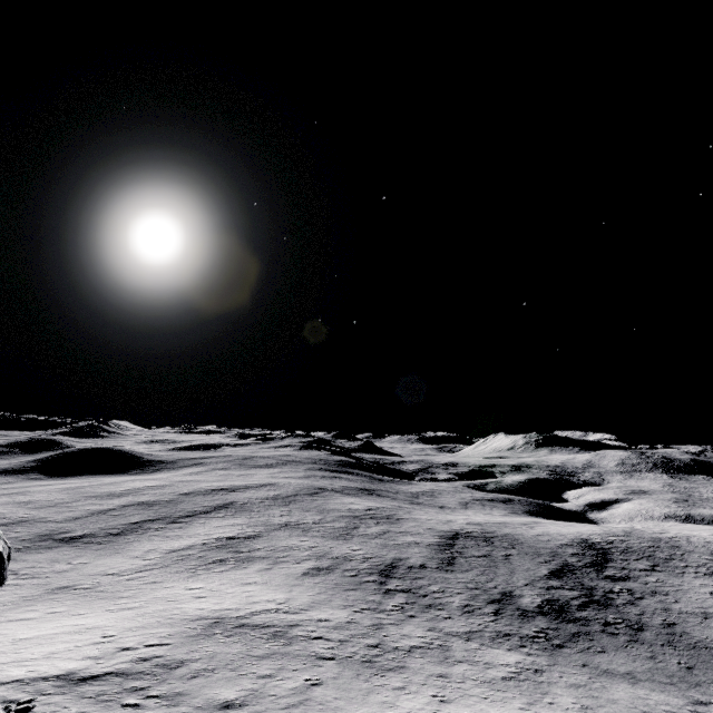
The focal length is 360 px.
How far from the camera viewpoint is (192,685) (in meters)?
17.0

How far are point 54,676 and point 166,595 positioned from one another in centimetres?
1433

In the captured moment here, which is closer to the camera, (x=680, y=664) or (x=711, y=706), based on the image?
(x=711, y=706)

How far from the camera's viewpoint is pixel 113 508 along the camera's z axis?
6819 cm

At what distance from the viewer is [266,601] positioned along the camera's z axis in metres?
28.8

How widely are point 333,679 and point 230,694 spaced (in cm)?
525

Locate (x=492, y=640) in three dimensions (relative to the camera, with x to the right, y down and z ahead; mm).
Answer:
(10270, 21337, 26828)

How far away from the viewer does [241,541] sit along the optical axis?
4828 cm

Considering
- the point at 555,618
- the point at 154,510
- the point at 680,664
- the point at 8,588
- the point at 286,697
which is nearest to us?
the point at 286,697

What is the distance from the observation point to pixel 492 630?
28281 mm

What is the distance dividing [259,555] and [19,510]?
2215 inches

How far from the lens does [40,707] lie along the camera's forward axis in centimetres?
1446

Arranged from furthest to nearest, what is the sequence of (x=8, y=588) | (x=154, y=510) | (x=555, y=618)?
(x=154, y=510) > (x=8, y=588) > (x=555, y=618)

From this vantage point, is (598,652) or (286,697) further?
(598,652)

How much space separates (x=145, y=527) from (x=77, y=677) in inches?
1807

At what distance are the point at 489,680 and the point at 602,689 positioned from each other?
7540 mm

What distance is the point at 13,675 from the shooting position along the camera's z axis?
1683 cm

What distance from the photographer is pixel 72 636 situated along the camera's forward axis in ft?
70.5

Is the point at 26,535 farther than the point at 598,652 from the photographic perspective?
Yes

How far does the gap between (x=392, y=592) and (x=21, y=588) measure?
3609 cm

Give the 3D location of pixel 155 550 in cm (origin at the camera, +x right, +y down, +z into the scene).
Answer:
(-2591, 2505, 4594)

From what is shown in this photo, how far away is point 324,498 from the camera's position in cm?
7656

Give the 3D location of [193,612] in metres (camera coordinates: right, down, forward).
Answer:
(-11.88, 18.61, 25.95)
